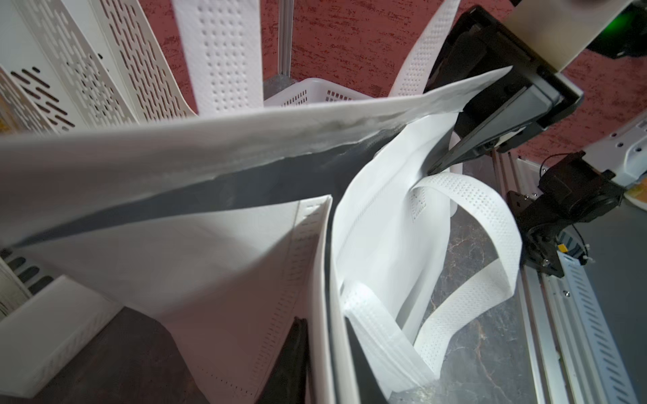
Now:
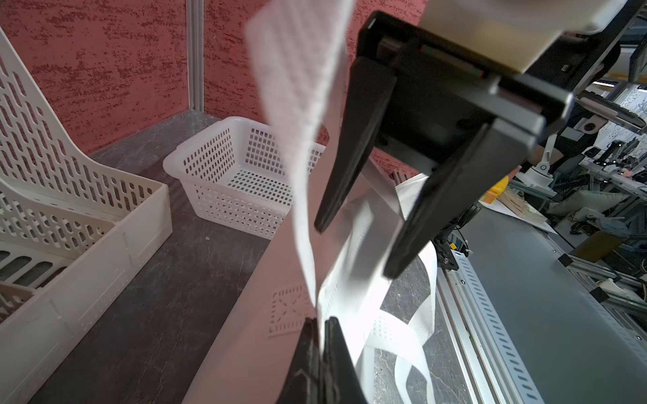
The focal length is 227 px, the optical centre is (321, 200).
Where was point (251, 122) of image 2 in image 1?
[328, 83]
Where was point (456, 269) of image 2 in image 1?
[560, 276]
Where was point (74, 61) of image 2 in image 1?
hidden
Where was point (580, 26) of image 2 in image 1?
moved
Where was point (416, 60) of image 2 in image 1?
moved
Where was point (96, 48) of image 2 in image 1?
hidden
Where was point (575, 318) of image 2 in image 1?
out of view
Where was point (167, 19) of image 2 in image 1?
out of view
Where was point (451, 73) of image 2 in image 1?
moved
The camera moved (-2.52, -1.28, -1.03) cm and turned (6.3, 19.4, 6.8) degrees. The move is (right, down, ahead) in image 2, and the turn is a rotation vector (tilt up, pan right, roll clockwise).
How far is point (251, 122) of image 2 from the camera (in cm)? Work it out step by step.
Same point in image 1: (328, 83)
Lens distortion: small, but non-square pixels can throw off triangulation
Depth by eye ≈ 51.5 cm
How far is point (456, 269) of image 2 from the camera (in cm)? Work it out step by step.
Same point in image 1: (560, 276)
Lens distortion: small
Corrected for the turn = (560, 276) rotated by (-6.3, -19.4, -6.8) degrees = (448, 264)
Parallax in x = 448 - 456 = -8 px, too small to triangulate
Depth by eye ≈ 50.7 cm
